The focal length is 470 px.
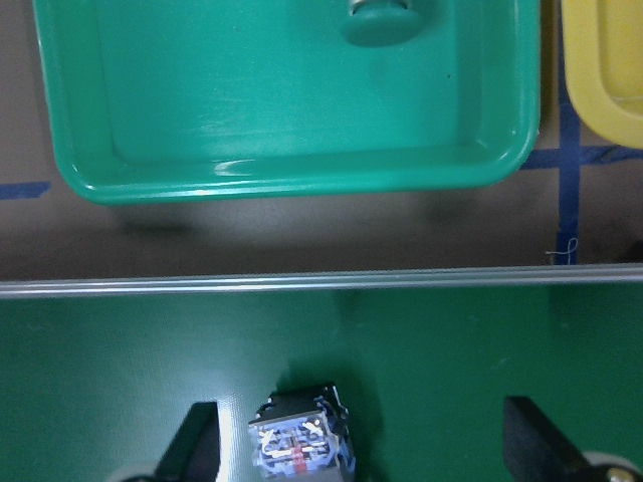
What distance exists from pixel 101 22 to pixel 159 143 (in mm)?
73

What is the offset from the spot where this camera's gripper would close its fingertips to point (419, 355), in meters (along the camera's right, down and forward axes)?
(0.029, -0.009, 0.039)

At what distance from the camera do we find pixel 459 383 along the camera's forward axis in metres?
0.199

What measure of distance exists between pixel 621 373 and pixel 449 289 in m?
0.076

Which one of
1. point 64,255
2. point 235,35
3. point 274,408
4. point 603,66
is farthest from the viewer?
point 64,255

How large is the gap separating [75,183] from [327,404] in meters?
0.180

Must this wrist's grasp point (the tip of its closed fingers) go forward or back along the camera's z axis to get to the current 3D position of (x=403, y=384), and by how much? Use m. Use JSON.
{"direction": "forward", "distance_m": 0.043}

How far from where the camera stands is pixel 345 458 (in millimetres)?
198

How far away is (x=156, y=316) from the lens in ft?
0.707

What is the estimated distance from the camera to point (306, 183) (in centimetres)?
23.7

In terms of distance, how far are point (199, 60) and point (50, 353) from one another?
0.171 m

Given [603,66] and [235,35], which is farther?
[235,35]

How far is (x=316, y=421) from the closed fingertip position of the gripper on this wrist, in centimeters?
3.8

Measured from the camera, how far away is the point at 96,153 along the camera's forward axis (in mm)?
266

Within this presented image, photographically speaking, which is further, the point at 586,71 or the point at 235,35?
the point at 235,35

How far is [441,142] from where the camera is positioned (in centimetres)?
24.5

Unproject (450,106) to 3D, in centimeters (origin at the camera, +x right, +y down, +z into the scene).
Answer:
(6.6, -7.0, 24.2)

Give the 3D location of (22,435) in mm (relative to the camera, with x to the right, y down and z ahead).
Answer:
(-154, 100, 238)

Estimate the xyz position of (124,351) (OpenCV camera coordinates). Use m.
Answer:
(-0.094, 0.053, 0.221)

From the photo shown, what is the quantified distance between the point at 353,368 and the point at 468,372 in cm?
4.9

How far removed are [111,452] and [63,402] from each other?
0.112 feet

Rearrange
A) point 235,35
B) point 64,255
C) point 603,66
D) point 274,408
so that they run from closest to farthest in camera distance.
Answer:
1. point 274,408
2. point 603,66
3. point 235,35
4. point 64,255

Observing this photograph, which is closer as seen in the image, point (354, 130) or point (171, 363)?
point (171, 363)

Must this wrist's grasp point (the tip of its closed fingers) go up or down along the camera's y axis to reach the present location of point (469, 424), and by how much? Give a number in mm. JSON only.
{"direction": "down", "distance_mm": 21}

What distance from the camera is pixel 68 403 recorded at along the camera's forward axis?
23.1 cm

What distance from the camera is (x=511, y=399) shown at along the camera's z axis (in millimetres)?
140

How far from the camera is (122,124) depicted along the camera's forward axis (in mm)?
271
